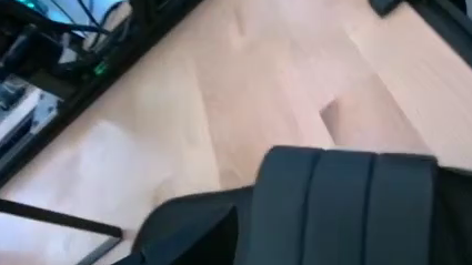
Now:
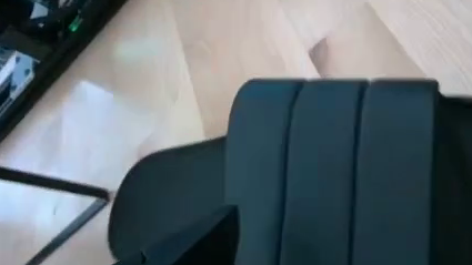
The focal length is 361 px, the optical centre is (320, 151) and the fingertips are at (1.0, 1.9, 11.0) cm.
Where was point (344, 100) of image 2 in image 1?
[357, 168]
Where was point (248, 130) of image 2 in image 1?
[272, 191]
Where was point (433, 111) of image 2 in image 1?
[430, 185]
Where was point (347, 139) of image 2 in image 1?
[355, 204]
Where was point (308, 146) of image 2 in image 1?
[321, 209]
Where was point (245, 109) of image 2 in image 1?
[271, 171]
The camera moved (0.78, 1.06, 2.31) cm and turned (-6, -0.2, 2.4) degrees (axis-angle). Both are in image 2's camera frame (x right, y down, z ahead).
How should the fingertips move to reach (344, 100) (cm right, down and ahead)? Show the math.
Same point in image 1: (357, 168)
Lens distortion: small
Without the rotation = (357, 168) rotated by (6, 0.2, -2.4) degrees = (358, 129)
Shift in y = 129 - 100 = 29 px
Pixels from centre = 129 - 151 = -22 px
Depth = (focal length × move down - pixels from centre × move ahead) / shift = (361 × 1.06 - (-22) × 2.31) / 29 = (382.66 - (-50.82)) / 29 = 433.48 / 29 = 14.9 cm
Right of the camera = (x - centre x) × depth / focal length = (344 - 320) × 14.9 / 361 = 1.0 cm
Down from the camera = (y - centre y) × depth / focal length = (100 - 151) × 14.9 / 361 = -2.1 cm
Offset = (right, down, depth) - fingertips = (1.0, -2.1, 14.9) - (1.0, 1.9, 11.0) = (0.0, -4.0, 3.9) cm
Between the fingers? no
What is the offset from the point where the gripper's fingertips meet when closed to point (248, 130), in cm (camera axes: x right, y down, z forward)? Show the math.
Same point in image 1: (272, 191)
Lens distortion: small
Without the rotation = (272, 191) rotated by (6, 0.2, -2.4) degrees = (274, 155)
Shift in x = 274 - 248 = 26 px
Pixels from centre = 274 - 320 = -46 px
Depth = (focal length × move right - pixels from centre × move ahead) / shift = (361 × 0.78 - (-46) × 2.31) / 26 = (281.58 - (-106.26)) / 26 = 387.84 / 26 = 14.9 cm
Right of the camera = (x - centre x) × depth / focal length = (248 - 320) × 14.9 / 361 = -3.0 cm
Down from the camera = (y - centre y) × depth / focal length = (130 - 151) × 14.9 / 361 = -0.9 cm
Offset = (right, down, depth) - fingertips = (-3.0, -0.9, 14.9) - (1.0, 1.9, 11.0) = (-4.0, -2.8, 3.9) cm
Between the fingers? no
